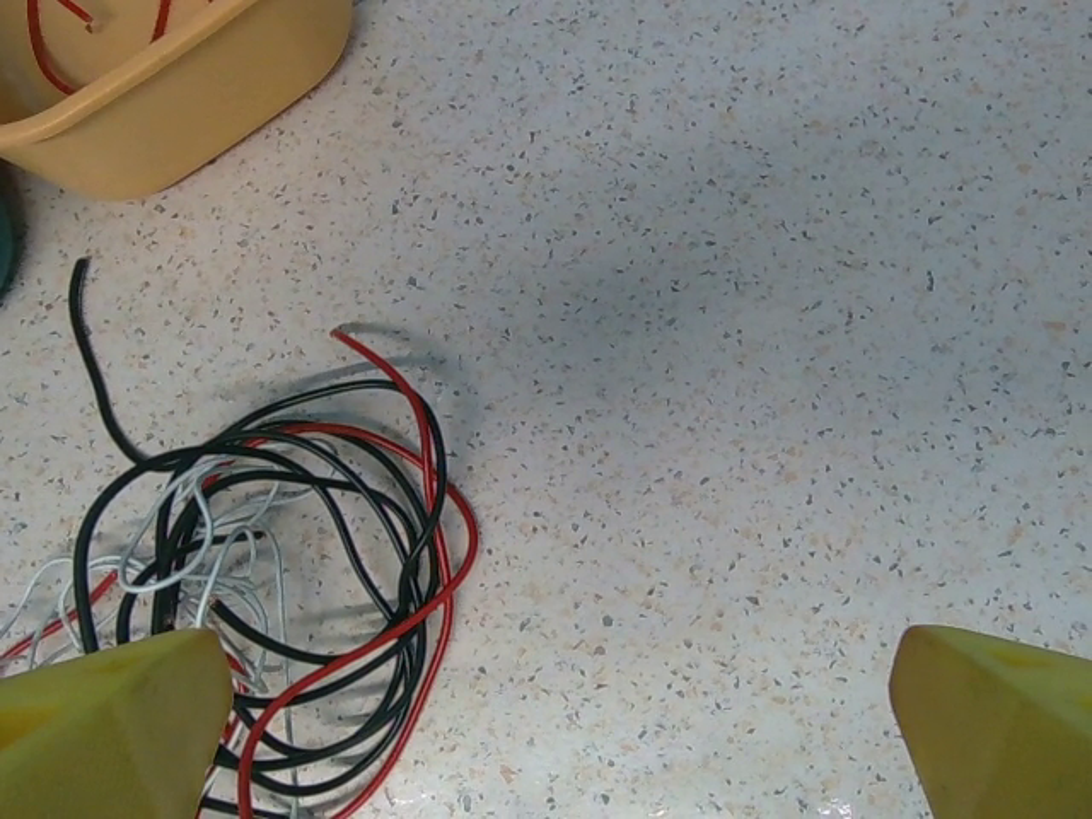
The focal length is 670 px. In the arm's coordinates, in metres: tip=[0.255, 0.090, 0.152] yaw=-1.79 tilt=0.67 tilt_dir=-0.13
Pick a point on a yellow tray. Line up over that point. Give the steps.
Yellow tray: pixel (161, 106)
Where the gripper would land: (586, 599)
Gap right in the image ≈ -0.135 m
Gap up in the image ≈ 0.160 m
Image right, in the arm's axes = (cos(yaw), sin(yaw)) = (cos(-1.79), sin(-1.79)) = (-0.217, -0.976)
Image up, in the arm's axes = (-sin(yaw), cos(yaw)) = (0.976, -0.217)
Move = gap right * image right + gap up * image up = -0.135 * (-0.217, -0.976) + 0.160 * (0.976, -0.217) = (0.185, 0.097) m
Goal = tip + move = (0.255, 0.090) + (0.185, 0.097) = (0.440, 0.187) m
Distance to move = sqrt(0.185^2 + 0.097^2) = 0.209 m
Lined up to begin with (within 0.02 m)? 0.209 >= 0.02, so no
